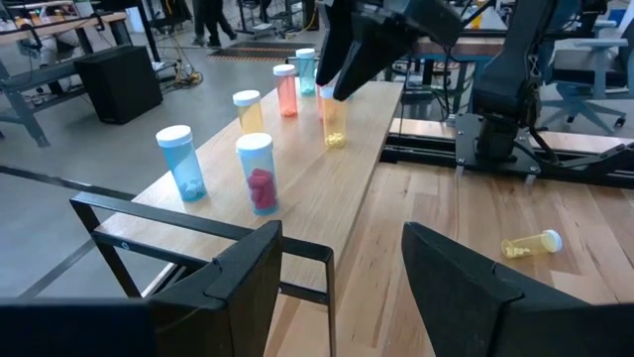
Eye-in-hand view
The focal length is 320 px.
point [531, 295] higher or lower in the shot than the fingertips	lower
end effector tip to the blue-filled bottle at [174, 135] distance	190 millimetres
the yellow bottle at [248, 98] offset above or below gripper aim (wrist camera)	up 25 millimetres
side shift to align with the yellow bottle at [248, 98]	left 79 millimetres
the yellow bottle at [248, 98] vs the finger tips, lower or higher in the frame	higher
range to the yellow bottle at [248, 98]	307 millimetres
